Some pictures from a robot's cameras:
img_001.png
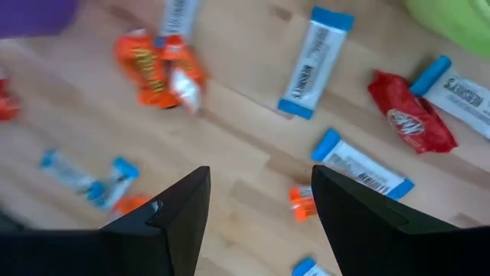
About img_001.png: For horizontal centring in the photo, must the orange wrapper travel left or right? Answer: Right
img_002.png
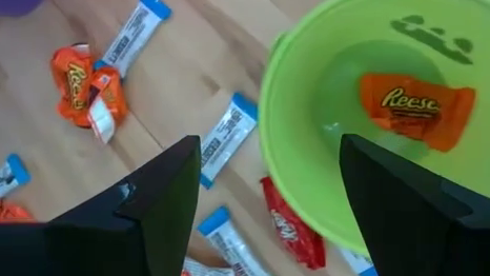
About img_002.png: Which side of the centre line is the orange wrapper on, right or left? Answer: Right
